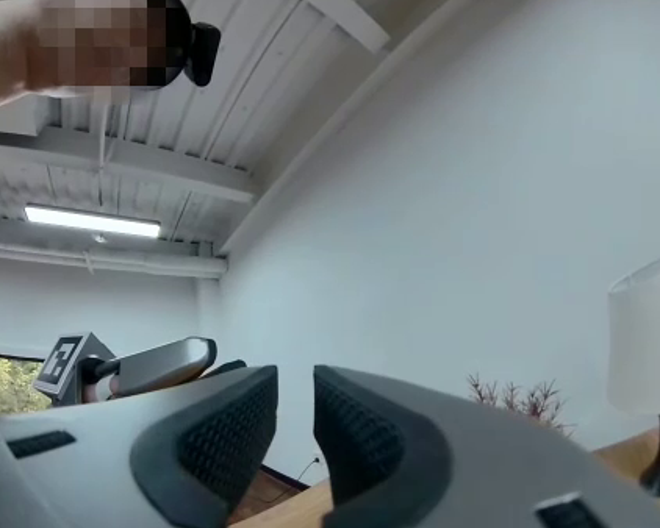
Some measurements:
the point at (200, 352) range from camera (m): 0.15
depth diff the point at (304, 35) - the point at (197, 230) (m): -1.72
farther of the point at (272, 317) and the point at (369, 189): point at (272, 317)
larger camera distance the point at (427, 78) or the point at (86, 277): point at (86, 277)
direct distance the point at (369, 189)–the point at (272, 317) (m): 1.40
